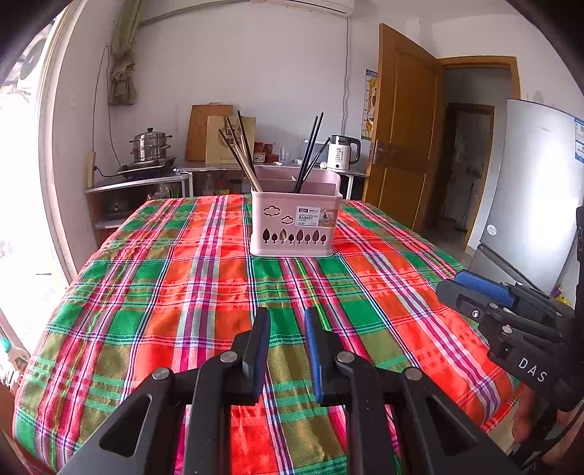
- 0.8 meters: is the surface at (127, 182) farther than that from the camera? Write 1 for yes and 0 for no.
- 1
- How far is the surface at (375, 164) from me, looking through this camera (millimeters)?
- 1365 millimeters
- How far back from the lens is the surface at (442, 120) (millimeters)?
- 1353 millimeters
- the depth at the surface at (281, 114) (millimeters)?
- 1460 millimeters
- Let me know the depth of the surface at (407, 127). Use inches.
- 50.9 inches
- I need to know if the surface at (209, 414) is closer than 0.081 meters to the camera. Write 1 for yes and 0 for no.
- 1
